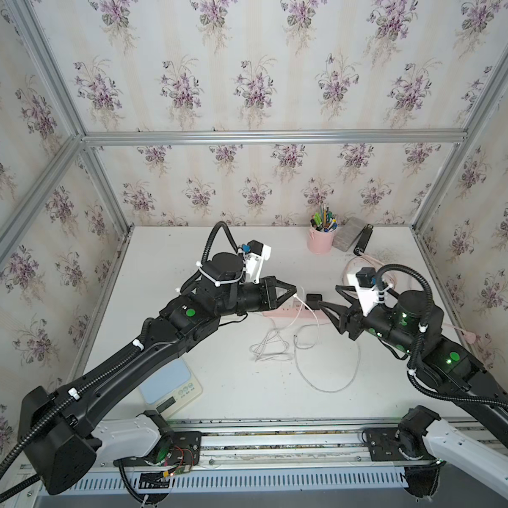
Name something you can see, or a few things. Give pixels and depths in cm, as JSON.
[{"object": "black stapler", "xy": [365, 233], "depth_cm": 118.8}, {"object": "aluminium enclosure frame", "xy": [83, 141], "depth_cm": 93.1}, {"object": "pink metal pen bucket", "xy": [319, 242], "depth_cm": 111.4}]
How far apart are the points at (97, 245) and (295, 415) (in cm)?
83.7
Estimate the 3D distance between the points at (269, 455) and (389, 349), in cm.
39.3
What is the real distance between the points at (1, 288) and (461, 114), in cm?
131.0
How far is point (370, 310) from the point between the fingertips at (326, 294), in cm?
11.1
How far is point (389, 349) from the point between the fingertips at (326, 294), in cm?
16.7
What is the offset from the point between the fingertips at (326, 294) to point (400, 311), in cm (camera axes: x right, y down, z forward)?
9.1, 0.8, -16.7
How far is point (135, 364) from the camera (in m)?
0.447
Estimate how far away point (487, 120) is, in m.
0.908
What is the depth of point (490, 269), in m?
0.905
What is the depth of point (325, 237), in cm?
107.8
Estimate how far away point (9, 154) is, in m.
0.735
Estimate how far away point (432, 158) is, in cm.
104.6
